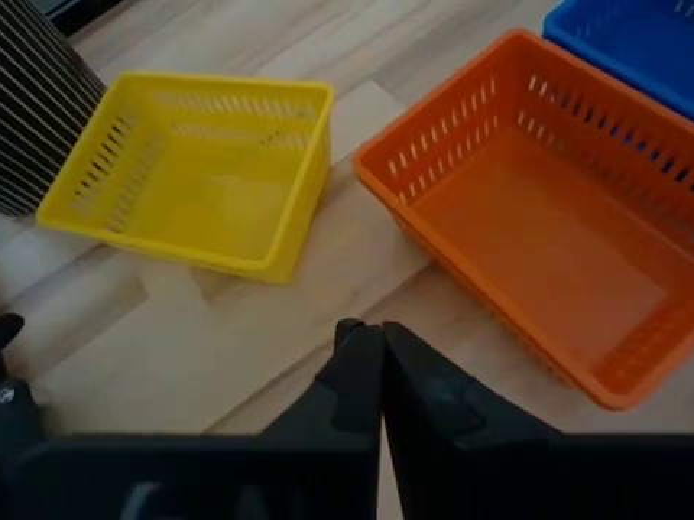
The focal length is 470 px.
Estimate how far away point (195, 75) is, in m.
0.283
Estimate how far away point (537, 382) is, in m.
0.229
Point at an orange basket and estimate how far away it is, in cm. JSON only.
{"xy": [609, 224], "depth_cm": 25.0}
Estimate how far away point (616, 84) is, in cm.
21.1
